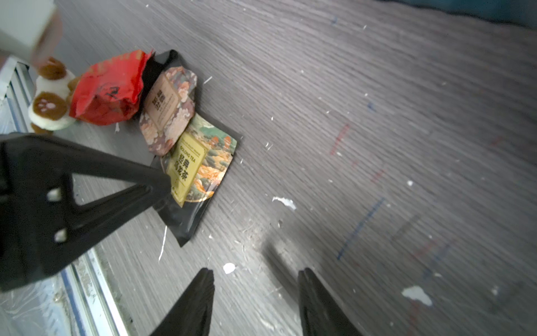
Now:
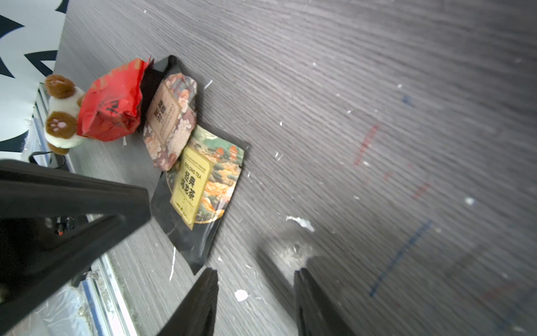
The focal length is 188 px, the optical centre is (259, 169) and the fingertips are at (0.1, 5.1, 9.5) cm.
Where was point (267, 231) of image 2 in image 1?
[255, 210]
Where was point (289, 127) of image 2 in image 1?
[278, 122]
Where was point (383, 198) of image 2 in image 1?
[350, 181]
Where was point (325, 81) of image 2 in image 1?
[310, 86]
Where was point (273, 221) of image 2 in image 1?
[261, 201]
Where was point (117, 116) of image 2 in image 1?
[116, 102]
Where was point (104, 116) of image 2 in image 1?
[101, 100]
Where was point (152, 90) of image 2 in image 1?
[150, 80]
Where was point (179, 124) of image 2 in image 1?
[178, 112]
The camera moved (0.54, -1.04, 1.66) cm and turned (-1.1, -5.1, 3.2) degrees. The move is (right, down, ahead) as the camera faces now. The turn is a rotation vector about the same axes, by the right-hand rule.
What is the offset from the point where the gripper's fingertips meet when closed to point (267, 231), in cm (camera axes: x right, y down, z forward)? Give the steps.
Match in image 1: (255, 210)
Lens distortion: small
Corrected for the turn = (255, 210) rotated by (1.1, 5.1, -3.2) degrees = (274, 206)
Parallax in y = 206 − 231 = -25 px
Pixels from centre = 206 − 169 = 37 px
Depth = (focal length × move down − pixels from centre × move ahead) ÷ parallax = (188 × (-1.04) − 37 × 1.66) ÷ (-25) = (-195.52 − 61.42) ÷ (-25) = -256.94 ÷ (-25) = 10.3 cm
Right of the camera ≈ 0.4 cm
Down from the camera ≈ 3.2 cm
Offset = (right, down, depth) − fingertips = (0.4, 3.2, 10.3) − (0.1, 5.1, 9.5) = (0.3, -1.9, 0.8) cm
Between the fingers? no
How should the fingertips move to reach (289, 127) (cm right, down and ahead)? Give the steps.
Match in image 1: (278, 122)
Lens distortion: small
Corrected for the turn = (278, 122) rotated by (1.1, 5.1, -3.2) degrees = (292, 116)
Parallax in y = 116 − 127 = -11 px
Pixels from centre = 116 − 169 = -53 px
Depth = (focal length × move down − pixels from centre × move ahead) ÷ parallax = (188 × (-1.04) − (-53) × 1.66) ÷ (-11) = (-195.52 − (-87.98)) ÷ (-11) = -107.54 ÷ (-11) = 9.8 cm
Right of the camera ≈ 1.5 cm
Down from the camera ≈ -2.0 cm
Offset = (right, down, depth) − fingertips = (1.5, -2.0, 9.8) − (0.1, 5.1, 9.5) = (1.4, -7.1, 0.3) cm
Between the fingers? no
